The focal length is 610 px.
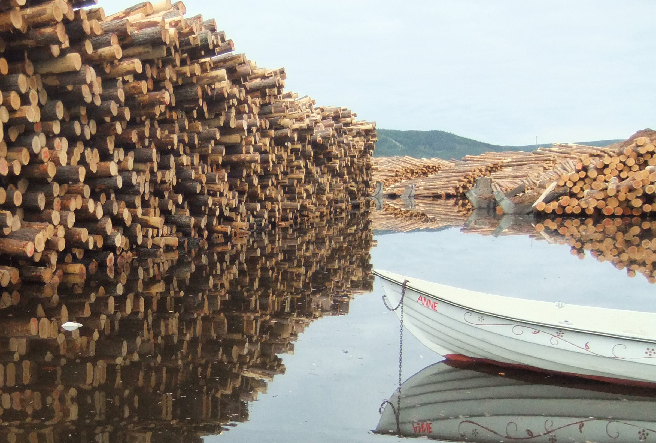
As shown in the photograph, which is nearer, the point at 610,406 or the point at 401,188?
the point at 610,406

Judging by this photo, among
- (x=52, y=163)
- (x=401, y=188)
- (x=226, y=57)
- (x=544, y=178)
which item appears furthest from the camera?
(x=401, y=188)

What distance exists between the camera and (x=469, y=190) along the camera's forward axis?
93.7 feet

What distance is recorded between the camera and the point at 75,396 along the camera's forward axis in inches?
161

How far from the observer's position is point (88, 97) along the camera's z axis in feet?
25.1

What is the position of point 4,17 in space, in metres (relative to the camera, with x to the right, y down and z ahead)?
(-3.42, -2.15, 6.48)

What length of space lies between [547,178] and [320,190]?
10.6 metres

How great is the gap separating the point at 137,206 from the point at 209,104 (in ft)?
9.74

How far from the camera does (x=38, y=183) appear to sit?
764cm

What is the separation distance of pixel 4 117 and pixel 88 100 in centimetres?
114

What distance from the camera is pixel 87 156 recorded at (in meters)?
8.24

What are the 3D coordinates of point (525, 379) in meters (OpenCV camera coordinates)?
(1.58, 1.27, 4.92)

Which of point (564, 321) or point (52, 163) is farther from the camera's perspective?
point (52, 163)

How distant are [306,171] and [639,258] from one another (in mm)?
10587

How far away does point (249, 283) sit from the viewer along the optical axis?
8.34 m

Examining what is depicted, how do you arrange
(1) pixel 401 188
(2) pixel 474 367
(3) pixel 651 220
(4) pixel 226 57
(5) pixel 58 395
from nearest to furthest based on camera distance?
(5) pixel 58 395, (2) pixel 474 367, (4) pixel 226 57, (3) pixel 651 220, (1) pixel 401 188

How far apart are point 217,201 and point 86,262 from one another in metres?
3.82

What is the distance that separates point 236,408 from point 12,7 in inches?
201

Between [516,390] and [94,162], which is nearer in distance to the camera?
[516,390]

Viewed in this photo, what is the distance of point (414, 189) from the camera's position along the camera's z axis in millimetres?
39469

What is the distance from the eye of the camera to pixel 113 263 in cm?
887

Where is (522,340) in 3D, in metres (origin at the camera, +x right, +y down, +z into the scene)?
(1.50, 0.92, 4.76)

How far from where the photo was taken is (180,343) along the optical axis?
5398mm
